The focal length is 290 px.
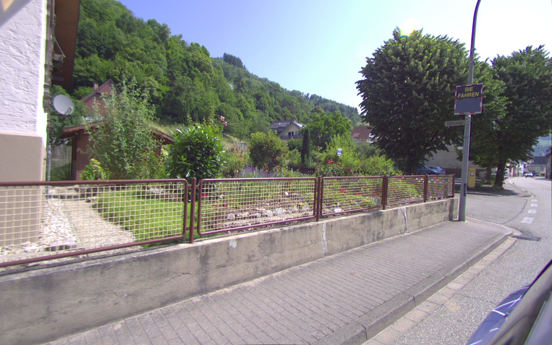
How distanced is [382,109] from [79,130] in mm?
16207

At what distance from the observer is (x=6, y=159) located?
2800 millimetres

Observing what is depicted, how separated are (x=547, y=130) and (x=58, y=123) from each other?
37249mm

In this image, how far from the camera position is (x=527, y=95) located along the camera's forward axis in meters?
18.0

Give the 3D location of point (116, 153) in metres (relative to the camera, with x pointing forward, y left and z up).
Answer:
(7.47, 4.08, 0.41)

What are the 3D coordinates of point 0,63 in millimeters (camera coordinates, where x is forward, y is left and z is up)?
(2828, 2698, 1003)

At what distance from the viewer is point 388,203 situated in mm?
7013

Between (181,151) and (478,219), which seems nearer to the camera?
(181,151)

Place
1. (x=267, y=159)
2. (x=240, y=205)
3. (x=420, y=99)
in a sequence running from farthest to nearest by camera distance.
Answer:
1. (x=420, y=99)
2. (x=267, y=159)
3. (x=240, y=205)

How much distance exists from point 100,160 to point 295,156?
87.8ft

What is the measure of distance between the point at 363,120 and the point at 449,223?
1519 cm

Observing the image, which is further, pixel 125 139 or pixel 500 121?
pixel 500 121

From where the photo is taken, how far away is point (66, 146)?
15.4 m

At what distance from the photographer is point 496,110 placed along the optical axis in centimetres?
1625

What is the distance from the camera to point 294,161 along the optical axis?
30071 mm

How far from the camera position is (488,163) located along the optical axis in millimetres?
34817

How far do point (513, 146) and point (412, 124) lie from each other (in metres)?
9.57

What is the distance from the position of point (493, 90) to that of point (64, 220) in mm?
20300

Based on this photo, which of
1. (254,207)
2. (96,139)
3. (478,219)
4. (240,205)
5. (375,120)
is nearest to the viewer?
(254,207)

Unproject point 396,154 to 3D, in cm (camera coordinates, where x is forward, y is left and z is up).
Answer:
(2014, -875, 98)

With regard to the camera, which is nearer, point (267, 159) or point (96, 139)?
point (96, 139)

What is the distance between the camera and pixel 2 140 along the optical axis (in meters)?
2.79

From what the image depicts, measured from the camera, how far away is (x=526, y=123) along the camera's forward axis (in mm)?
19093
